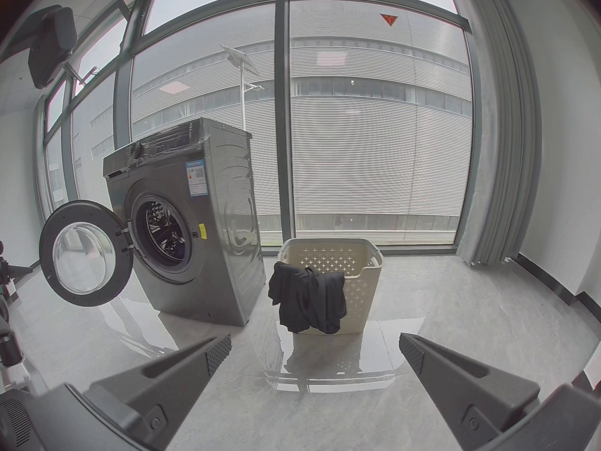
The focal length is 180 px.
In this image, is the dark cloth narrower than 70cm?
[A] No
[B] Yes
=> [B] Yes
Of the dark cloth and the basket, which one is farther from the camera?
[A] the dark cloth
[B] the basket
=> [B] the basket
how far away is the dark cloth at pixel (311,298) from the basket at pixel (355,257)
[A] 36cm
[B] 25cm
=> [A] 36cm
